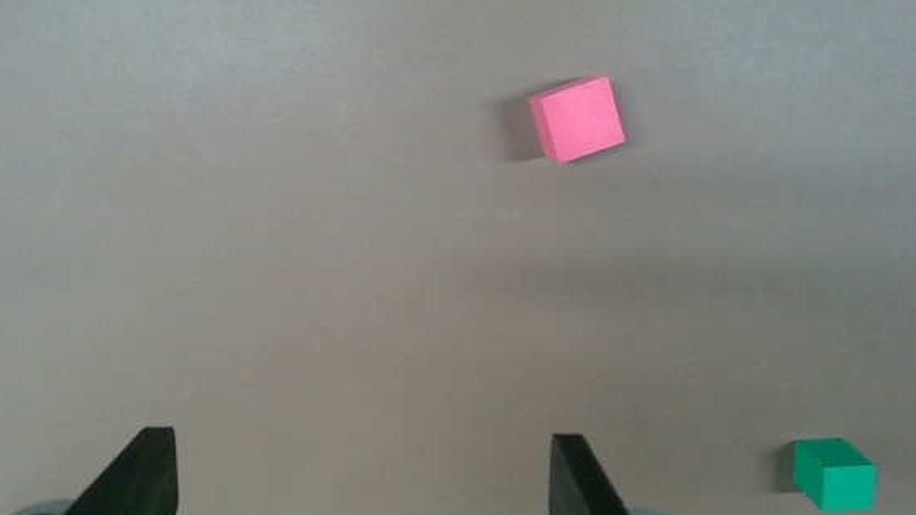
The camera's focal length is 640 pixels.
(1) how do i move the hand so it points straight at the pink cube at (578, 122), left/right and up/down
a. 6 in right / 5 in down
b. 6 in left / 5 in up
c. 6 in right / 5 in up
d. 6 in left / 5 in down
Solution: c
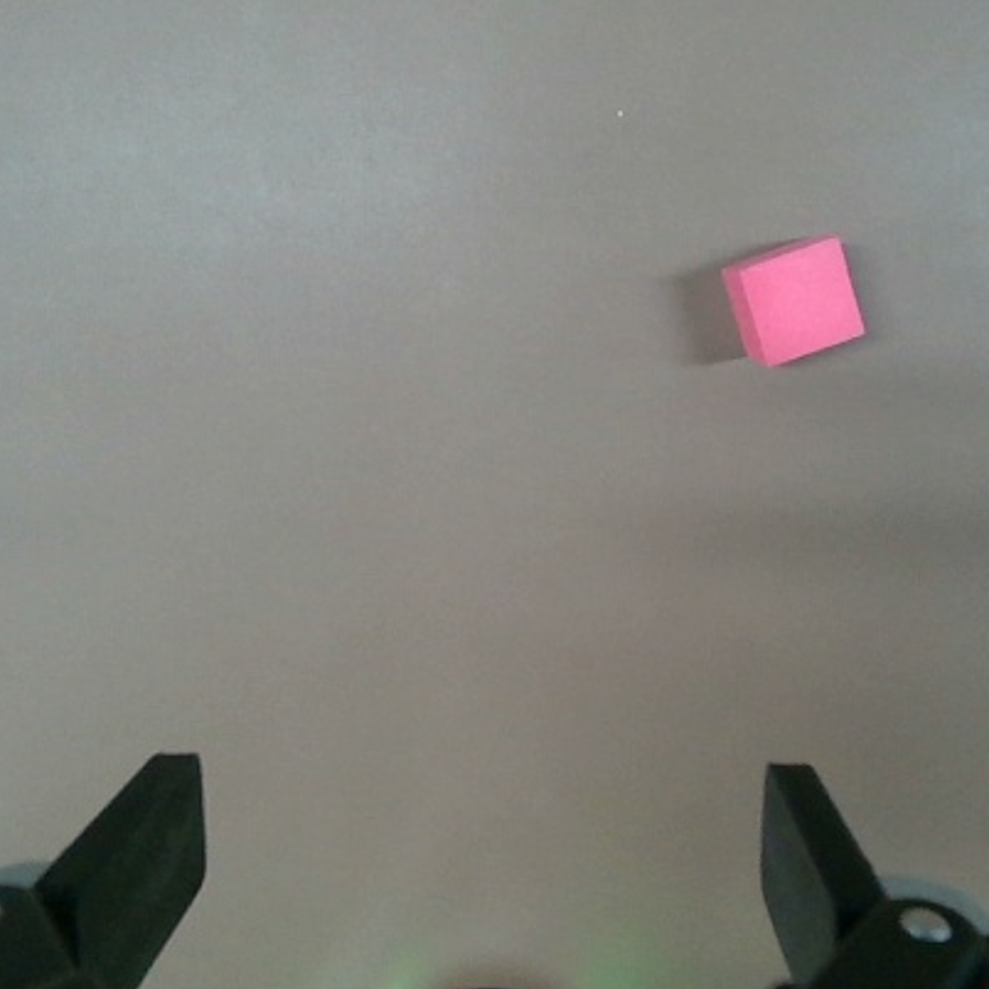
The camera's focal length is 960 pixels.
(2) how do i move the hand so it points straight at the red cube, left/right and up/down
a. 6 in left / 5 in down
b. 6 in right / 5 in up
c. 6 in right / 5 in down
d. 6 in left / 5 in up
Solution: b
